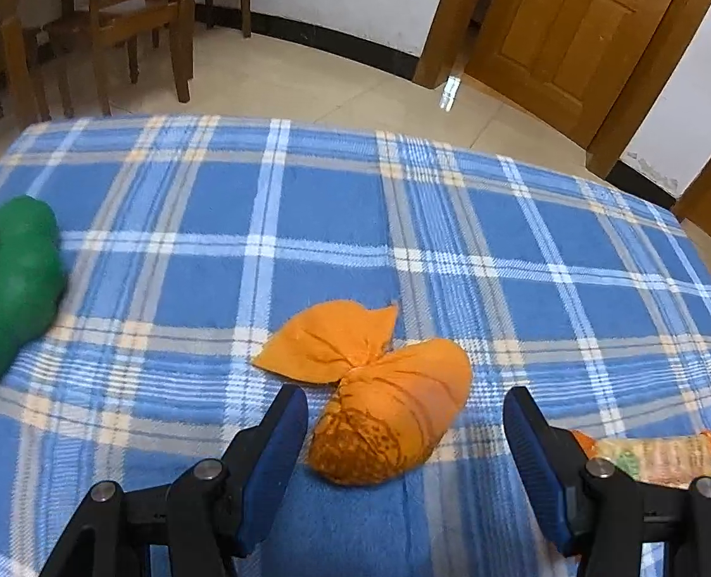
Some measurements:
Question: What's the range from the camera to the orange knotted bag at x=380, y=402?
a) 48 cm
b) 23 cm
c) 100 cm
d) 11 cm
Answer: d

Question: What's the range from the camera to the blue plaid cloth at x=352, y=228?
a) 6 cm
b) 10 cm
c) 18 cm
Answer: c

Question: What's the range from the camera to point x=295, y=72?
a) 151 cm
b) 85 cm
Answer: a

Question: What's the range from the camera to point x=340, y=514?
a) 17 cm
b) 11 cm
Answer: b

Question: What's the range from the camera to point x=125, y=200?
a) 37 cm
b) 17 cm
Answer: b

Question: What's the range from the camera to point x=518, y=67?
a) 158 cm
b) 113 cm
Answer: a

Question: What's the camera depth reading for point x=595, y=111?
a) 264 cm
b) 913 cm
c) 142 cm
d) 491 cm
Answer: c

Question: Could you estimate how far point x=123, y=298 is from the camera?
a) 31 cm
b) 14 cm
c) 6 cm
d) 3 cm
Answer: b

